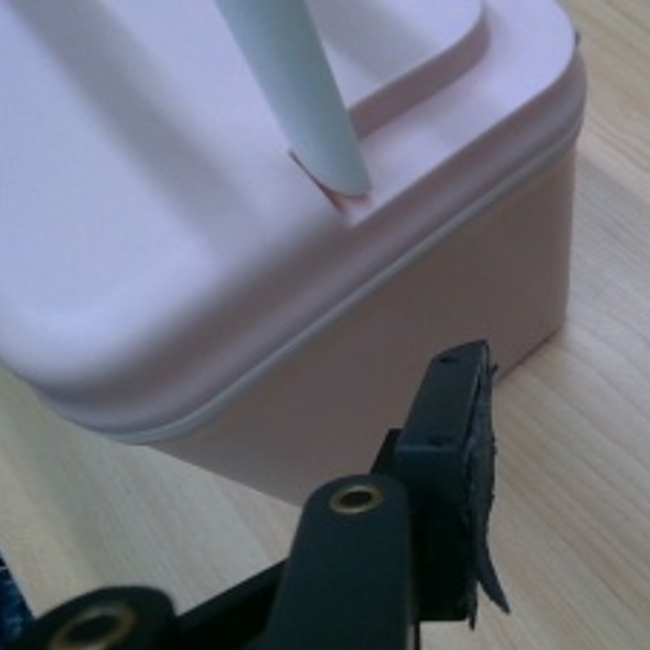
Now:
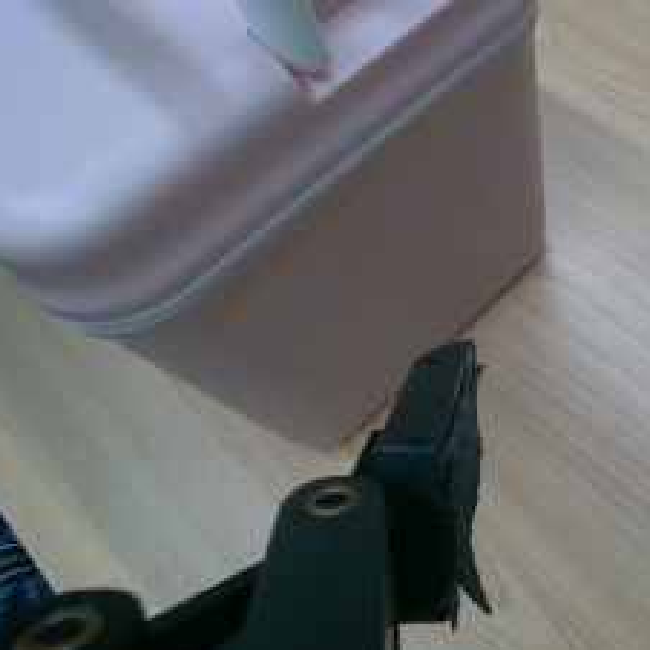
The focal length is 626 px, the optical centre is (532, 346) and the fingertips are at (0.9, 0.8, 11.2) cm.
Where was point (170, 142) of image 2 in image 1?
[203, 271]
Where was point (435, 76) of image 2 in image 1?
[474, 193]
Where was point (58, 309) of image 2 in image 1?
[89, 423]
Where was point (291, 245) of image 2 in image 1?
[317, 355]
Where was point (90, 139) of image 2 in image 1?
[124, 260]
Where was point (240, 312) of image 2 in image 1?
[267, 413]
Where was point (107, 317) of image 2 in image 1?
[140, 429]
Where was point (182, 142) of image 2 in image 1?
[215, 270]
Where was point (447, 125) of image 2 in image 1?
[481, 233]
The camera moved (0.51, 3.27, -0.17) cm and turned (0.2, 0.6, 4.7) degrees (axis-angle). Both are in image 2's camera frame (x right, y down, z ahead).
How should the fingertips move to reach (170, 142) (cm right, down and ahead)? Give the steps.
Match in image 1: (203, 271)
Lens distortion: small
Corrected for the turn = (203, 271) rotated by (-0.2, -0.6, -4.7) degrees = (190, 300)
Shift in y = 300 - 142 = 158 px
Pixels from centre = 300 - 346 = -46 px
Depth = (focal length · move down - pixels from centre · move ahead) / shift = (626 · 3.27 - (-46) · (-0.17)) / 158 = (2047.02 - 7.82) / 158 = 2039.2 / 158 = 12.9 cm
Right of the camera = (x - centre x) · depth / focal length = (170 - 532) · 12.9 / 626 = -7.5 cm
Down from the camera = (y - centre y) · depth / focal length = (142 - 346) · 12.9 / 626 = -4.2 cm
From the fingertips = (right, down, depth) - fingertips = (-7.5, -4.2, 12.9) - (0.9, 0.8, 11.2) = (-8.4, -5.0, 1.7) cm
Between the fingers? no
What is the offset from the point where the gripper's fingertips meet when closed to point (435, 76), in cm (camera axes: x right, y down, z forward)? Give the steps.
Match in image 1: (474, 193)
Lens distortion: small
Corrected for the turn = (474, 193) rotated by (-0.2, -0.6, -4.7) degrees = (455, 201)
Shift in y = 201 - 76 = 125 px
Pixels from centre = 201 - 346 = -145 px
Depth = (focal length · move down - pixels from centre · move ahead) / shift = (626 · 3.27 - (-145) · (-0.17)) / 125 = (2047.02 - 24.65) / 125 = 2022.37 / 125 = 16.2 cm
Right of the camera = (x - centre x) · depth / focal length = (435 - 532) · 16.2 / 626 = -2.5 cm
Down from the camera = (y - centre y) · depth / focal length = (76 - 346) · 16.2 / 626 = -7.0 cm
From the fingertips = (right, down, depth) - fingertips = (-2.5, -7.0, 16.2) - (0.9, 0.8, 11.2) = (-3.4, -7.8, 5.0) cm
Between the fingers? no
